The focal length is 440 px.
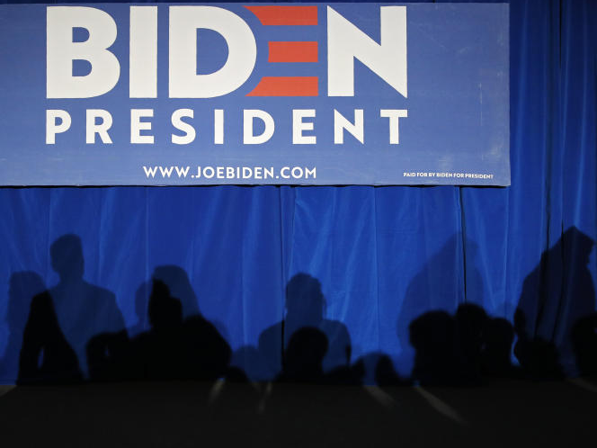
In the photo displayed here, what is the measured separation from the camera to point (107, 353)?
2655mm

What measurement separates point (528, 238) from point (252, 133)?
1.86 meters

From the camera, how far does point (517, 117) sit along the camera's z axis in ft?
9.77

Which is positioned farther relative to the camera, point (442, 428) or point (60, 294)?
point (60, 294)

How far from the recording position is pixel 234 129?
268cm

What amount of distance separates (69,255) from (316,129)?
172 centimetres

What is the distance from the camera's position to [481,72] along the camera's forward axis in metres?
2.86

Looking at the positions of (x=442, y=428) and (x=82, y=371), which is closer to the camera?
(x=442, y=428)

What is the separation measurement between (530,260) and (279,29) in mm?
2138

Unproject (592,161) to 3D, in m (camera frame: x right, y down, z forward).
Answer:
(1.84, -0.40, 3.00)

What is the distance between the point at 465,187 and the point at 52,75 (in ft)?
8.76

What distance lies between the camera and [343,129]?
2.74 m

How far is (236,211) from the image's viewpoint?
9.06ft

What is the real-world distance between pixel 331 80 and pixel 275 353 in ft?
5.62

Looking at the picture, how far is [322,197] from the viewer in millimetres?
2811

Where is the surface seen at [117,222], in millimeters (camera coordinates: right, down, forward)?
(-1142, -9, 2686)

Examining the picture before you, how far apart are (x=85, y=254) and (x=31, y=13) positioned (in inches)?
60.1

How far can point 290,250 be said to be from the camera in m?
2.77

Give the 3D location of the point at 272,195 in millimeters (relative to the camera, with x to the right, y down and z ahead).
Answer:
(-166, -179, 2774)

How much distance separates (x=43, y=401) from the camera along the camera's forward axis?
234 centimetres
